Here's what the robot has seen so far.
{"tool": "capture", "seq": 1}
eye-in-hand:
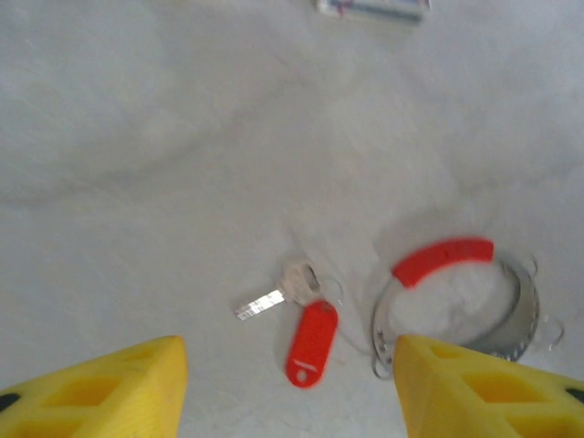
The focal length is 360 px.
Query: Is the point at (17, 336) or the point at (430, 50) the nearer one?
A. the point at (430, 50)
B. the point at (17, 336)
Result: B
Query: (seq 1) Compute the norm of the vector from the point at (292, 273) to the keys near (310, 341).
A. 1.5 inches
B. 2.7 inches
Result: A
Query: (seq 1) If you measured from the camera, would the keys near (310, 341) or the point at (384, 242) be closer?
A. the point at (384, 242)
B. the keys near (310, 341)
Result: B
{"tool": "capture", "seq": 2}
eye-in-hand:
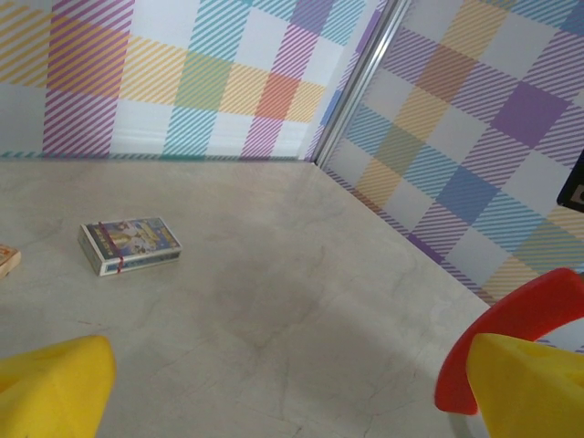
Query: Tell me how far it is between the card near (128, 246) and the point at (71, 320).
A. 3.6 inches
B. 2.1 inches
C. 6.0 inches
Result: A
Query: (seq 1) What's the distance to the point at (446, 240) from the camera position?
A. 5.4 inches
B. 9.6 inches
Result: B
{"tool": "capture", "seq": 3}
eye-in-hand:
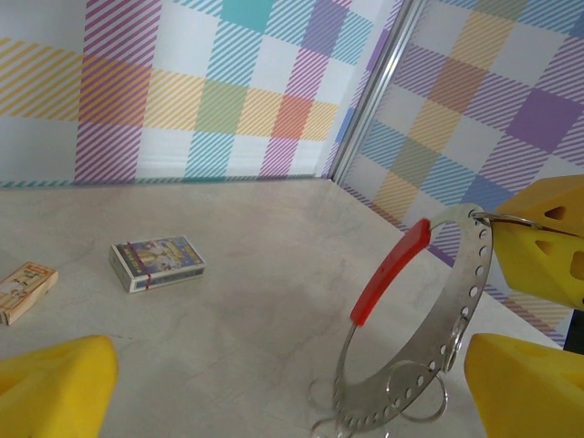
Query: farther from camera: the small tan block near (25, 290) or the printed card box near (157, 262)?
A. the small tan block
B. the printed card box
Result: B
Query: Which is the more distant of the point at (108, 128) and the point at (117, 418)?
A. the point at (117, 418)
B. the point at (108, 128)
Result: B
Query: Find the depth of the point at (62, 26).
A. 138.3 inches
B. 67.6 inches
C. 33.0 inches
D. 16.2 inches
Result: D
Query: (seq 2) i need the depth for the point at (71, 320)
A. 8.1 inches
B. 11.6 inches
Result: B
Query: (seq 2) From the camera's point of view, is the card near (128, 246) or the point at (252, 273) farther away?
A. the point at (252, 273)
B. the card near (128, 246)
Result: A
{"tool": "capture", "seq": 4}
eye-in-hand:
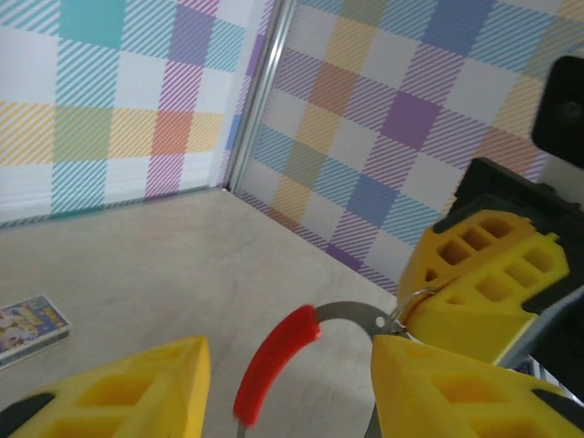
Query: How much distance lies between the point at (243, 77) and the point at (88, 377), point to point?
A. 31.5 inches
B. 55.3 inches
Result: A
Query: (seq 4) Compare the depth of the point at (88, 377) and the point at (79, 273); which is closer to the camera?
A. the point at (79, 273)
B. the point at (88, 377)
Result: B
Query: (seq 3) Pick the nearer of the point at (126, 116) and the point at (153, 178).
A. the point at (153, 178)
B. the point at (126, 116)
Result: B
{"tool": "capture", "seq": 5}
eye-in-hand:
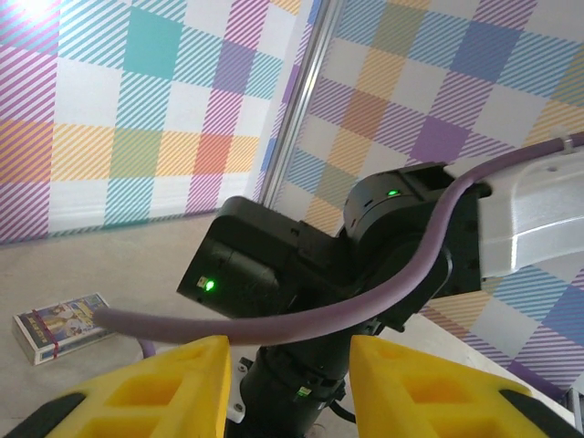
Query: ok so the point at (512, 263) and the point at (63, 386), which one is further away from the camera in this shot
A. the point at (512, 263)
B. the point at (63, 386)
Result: B
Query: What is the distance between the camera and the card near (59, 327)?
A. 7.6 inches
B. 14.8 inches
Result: B
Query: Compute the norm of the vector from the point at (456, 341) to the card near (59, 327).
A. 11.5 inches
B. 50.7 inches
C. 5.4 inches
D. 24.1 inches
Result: D
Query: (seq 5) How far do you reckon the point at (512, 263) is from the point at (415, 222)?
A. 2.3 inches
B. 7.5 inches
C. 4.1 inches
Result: A
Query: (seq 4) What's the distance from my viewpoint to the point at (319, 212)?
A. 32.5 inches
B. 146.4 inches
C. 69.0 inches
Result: A
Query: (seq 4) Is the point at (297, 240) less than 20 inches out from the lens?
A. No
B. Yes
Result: A
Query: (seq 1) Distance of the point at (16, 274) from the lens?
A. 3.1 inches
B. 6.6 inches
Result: B
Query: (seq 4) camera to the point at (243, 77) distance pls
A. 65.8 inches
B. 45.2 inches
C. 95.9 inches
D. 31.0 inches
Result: D
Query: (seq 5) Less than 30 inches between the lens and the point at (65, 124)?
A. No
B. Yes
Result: B
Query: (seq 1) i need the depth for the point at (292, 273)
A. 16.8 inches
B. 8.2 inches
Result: B
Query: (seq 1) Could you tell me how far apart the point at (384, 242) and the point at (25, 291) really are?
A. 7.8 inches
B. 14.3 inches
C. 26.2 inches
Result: A
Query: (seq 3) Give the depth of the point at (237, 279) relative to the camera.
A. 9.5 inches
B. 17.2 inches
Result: B
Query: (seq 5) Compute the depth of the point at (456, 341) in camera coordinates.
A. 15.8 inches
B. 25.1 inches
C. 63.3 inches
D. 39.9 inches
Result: B
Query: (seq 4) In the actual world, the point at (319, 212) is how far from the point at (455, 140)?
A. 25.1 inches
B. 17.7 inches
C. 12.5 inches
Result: C
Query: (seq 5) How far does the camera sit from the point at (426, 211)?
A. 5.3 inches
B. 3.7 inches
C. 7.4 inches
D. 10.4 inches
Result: C
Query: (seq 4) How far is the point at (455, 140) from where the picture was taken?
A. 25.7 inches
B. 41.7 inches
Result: A
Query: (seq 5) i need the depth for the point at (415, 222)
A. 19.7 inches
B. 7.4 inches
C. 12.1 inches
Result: B
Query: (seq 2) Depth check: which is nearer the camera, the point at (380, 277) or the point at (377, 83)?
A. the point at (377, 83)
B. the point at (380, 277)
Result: B
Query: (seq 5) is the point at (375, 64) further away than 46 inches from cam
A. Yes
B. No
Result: B
